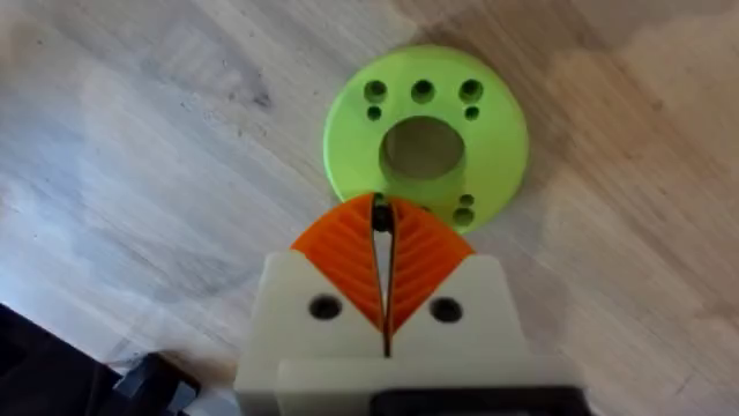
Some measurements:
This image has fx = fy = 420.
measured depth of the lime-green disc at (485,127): 191 millimetres.
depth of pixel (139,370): 284 millimetres.
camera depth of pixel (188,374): 296 millimetres.
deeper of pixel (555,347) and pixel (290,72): Pixel (555,347).
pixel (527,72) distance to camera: 184 millimetres.
